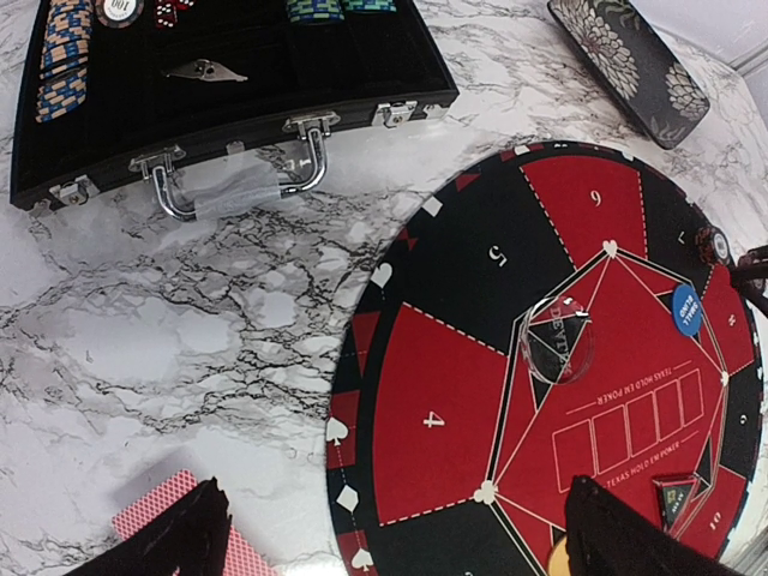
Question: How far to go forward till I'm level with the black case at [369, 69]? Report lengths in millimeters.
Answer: Something like 220 millimeters.

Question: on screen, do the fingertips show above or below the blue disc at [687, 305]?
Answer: In the image, the fingertips are below the blue disc at [687, 305].

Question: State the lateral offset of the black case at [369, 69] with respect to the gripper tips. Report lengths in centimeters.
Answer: Estimate: 1.7 centimeters to the left.

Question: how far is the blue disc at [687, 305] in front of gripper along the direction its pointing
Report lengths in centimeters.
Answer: Around 21.1 centimeters to go.

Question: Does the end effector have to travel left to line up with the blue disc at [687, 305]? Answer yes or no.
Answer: no

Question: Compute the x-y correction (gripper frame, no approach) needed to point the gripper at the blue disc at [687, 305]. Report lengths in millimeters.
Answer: Go 268 millimeters to the right and 47 millimeters down.

